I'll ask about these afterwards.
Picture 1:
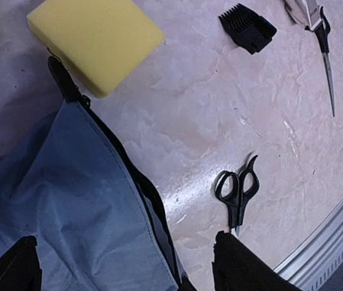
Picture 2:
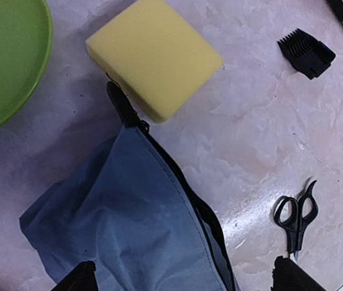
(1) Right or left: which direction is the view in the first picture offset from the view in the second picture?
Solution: right
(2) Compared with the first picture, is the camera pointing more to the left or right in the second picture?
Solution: left
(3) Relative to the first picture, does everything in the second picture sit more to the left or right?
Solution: right
